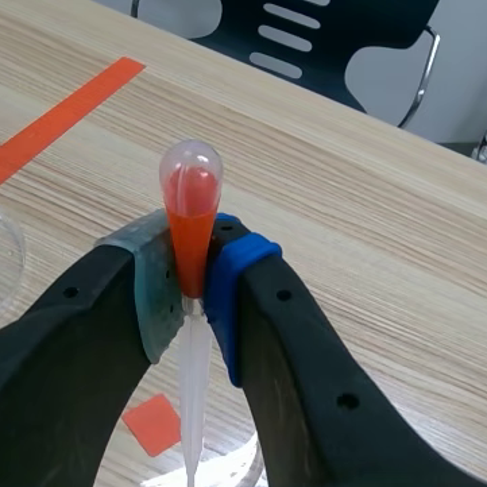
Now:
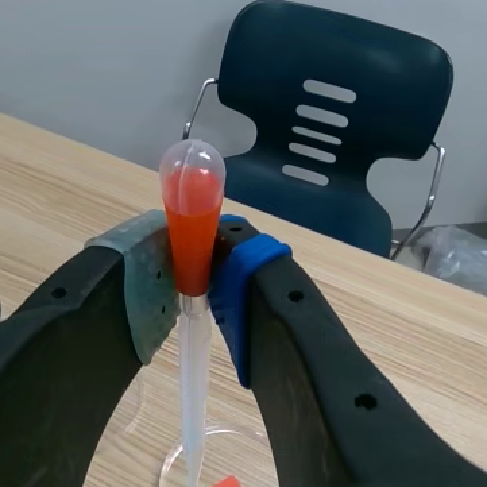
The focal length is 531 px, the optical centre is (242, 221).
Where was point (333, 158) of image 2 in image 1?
[309, 46]
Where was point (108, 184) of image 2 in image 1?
[11, 3]
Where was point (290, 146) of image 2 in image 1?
[260, 29]
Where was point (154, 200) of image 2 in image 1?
[76, 28]
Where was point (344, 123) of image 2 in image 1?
[325, 1]
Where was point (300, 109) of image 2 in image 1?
out of view
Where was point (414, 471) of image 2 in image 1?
on the gripper
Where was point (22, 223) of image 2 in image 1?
out of view
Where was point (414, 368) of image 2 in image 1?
[432, 256]
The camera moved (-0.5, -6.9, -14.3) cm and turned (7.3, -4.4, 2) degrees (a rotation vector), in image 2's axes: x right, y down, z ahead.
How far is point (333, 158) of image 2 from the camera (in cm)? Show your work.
Match in image 1: (309, 46)
Lens distortion: small
Corrected for the turn = (309, 46) rotated by (-7.3, 4.4, -2) degrees = (343, 114)
Parallax in y = 114 − 158 = -44 px
Pixels from centre = 114 − 221 = -107 px
Depth = (focal length × move down − pixels from centre × move ahead) ÷ parallax = (531 × (-6.9) − (-107) × (-14.3)) ÷ (-44) = (-3663.9 − 1530.1) ÷ (-44) = -5194 ÷ (-44) = 118.0 cm
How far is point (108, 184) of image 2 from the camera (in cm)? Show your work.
Match in image 1: (11, 3)
Lens distortion: small
Corrected for the turn = (11, 3) rotated by (-7.3, 4.4, -2) degrees = (61, 90)
Parallax in y = 90 − 184 = -94 px
Pixels from centre = 90 − 221 = -131 px
Depth = (focal length × move down − pixels from centre × move ahead) ÷ parallax = (531 × (-6.9) − (-131) × (-14.3)) ÷ (-94) = (-3663.9 − 1873.3) ÷ (-94) = -5537.2 ÷ (-94) = 58.9 cm
